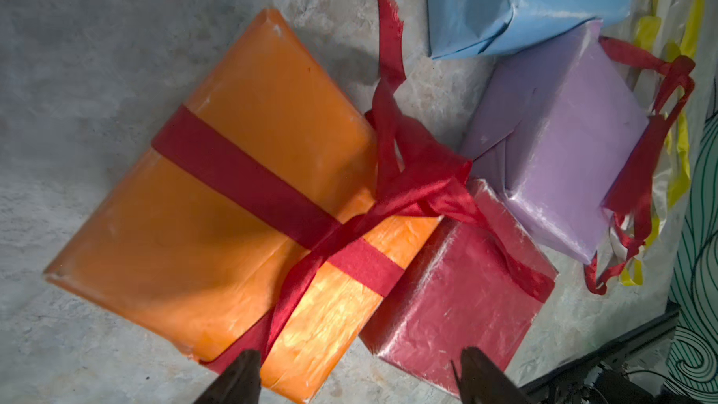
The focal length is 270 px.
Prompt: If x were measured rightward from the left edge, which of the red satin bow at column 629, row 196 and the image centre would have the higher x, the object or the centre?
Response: The object.

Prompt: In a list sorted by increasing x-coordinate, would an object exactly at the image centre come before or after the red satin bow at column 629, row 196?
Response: Before.

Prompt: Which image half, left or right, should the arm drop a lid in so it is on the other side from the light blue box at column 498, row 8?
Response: Left.

